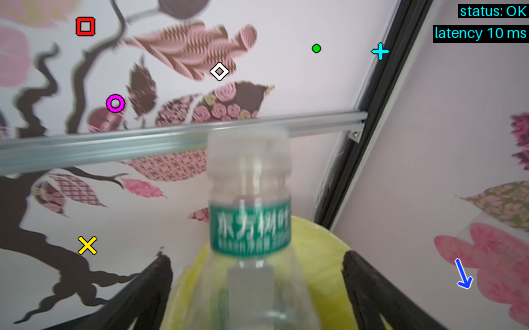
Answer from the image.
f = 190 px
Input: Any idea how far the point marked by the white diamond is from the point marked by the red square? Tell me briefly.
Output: Somewhere around 5.9 in.
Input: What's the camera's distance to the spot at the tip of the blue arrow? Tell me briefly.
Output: Somewhere near 10.7 in.
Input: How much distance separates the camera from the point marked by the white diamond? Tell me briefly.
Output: 10.6 in or so.
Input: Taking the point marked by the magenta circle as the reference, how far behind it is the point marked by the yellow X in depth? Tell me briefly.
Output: That's about 4.7 in.
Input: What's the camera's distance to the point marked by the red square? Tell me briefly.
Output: 7.9 in from the camera.
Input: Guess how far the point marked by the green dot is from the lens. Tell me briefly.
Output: The depth is 11.5 in.
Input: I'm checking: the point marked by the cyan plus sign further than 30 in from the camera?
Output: no
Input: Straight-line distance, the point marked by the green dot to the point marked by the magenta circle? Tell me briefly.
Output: About 11.9 in apart.
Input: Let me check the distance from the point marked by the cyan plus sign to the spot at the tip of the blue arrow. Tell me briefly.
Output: Roughly 14.4 in in a straight line.
